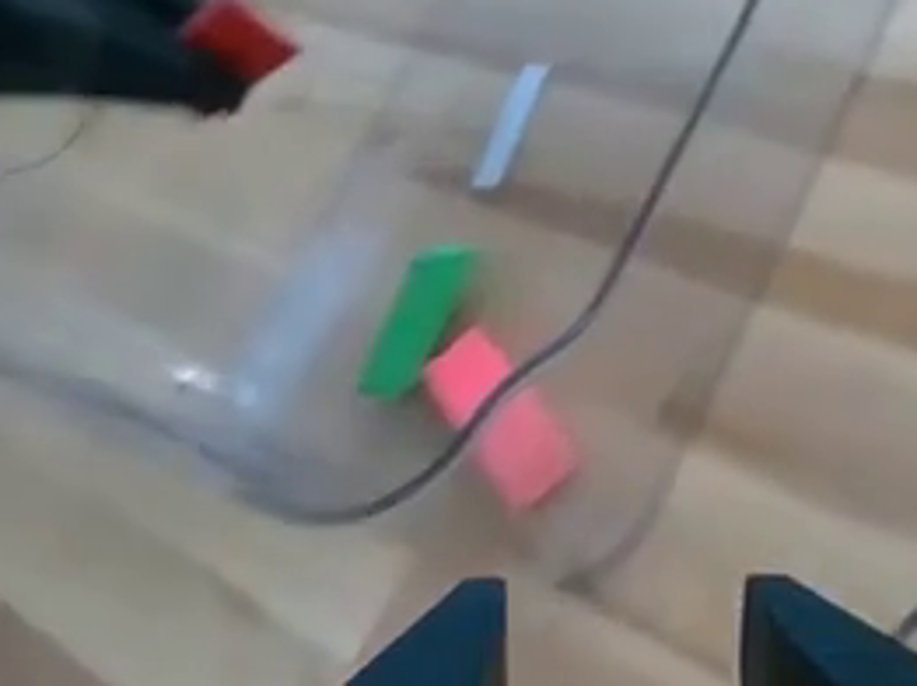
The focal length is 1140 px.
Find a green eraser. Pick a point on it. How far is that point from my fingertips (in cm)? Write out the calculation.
Where the fingertips would meet: pixel (637, 627), depth ~ 10.9 cm
Green eraser: pixel (442, 271), depth ~ 33.4 cm
Forward = object depth - fingertip depth = 33.4 - 10.9 = 22.5 cm
Right of the fingertips ~ -3.5 cm
Down from the fingertips ~ -6.6 cm
Total distance = sqrt(forward**2 + right**2 + down**2) = sqrt(22.5**2 + (-3.5)**2 + (-6.6)**2) = 23.7 cm
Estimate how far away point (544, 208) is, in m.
0.342
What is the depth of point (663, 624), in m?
0.284
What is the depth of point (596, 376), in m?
0.316
